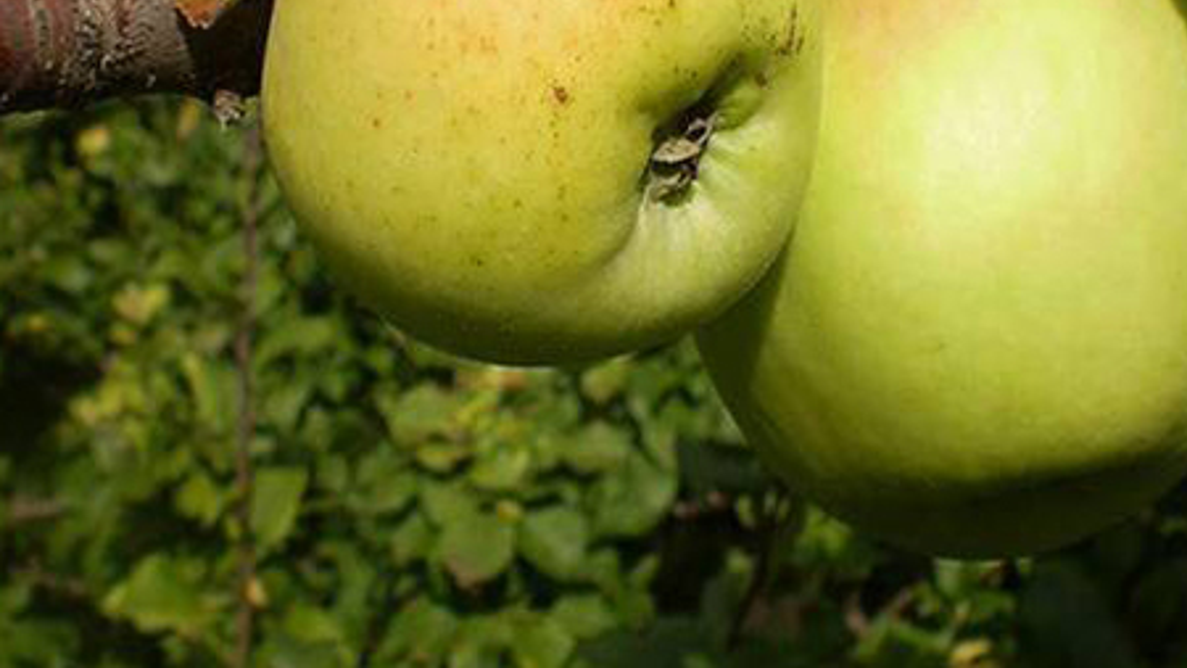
depth of the apple calyx @ (679, 154)
In centimetres, please. A rough figure will do. Answer: Estimated at 31 cm.
From the camera's point of view, is the apple @ (1014, 220) more than 10 cm away? Write 1 for yes and 0 for no. Answer: 1
Between the apple calyx @ (679, 154) and the apple @ (1014, 220), what's the distance in centimetres? A rough figure will do. Answer: It's about 4 cm.
From the viewpoint of this shot, is the spot at (362, 40) under 68 cm away? Write 1 for yes and 0 for no. Answer: 1
Find the depth of the spot at (956, 207). In centimetres, please. A rough figure will do. Answer: 32 cm.
